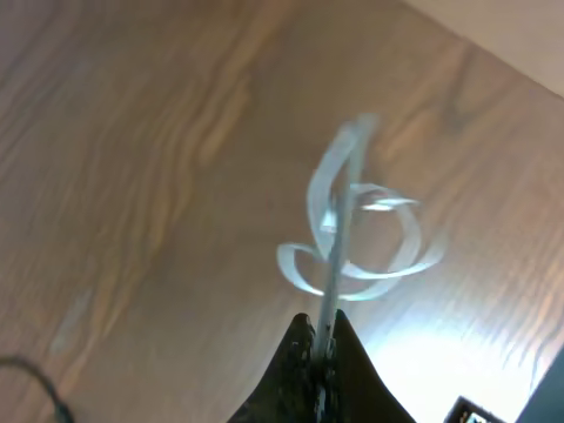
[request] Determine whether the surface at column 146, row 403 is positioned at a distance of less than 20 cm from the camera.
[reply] Nope.
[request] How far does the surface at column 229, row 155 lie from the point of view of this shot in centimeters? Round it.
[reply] About 44 cm.
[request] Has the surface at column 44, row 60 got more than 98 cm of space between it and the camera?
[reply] Nope.
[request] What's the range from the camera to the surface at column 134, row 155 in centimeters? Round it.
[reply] About 44 cm.
